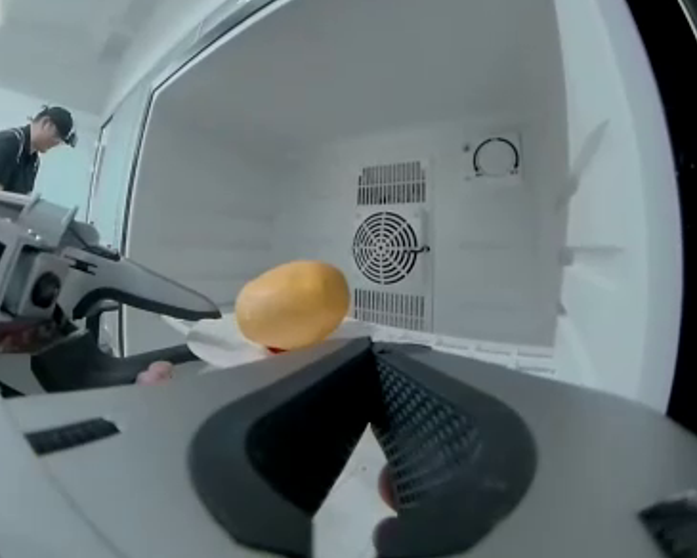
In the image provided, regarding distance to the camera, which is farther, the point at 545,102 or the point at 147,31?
the point at 147,31

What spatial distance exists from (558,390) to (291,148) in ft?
1.275

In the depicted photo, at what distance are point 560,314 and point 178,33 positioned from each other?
2501mm

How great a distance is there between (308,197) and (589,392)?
0.367 metres

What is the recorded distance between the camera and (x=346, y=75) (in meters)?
0.192

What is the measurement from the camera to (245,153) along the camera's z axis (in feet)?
1.086

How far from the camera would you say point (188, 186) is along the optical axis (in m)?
0.286

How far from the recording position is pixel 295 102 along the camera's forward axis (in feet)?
0.786

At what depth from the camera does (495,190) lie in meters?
0.244

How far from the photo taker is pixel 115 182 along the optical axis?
7.015ft

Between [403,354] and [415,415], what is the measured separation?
23 mm

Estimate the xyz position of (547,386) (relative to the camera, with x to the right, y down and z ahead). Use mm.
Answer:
(54, 33, 72)

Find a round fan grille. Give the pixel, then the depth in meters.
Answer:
(384, 247), 0.317 meters

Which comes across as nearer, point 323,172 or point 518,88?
point 518,88

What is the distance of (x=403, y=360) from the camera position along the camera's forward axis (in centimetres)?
10.1

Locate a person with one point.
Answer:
(25, 157)

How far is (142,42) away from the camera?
6.443 feet

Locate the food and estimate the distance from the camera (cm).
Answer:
(293, 302), 19.0 cm

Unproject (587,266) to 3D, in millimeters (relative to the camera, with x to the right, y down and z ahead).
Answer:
(109, 0, 110)

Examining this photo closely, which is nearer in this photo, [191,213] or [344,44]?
[344,44]
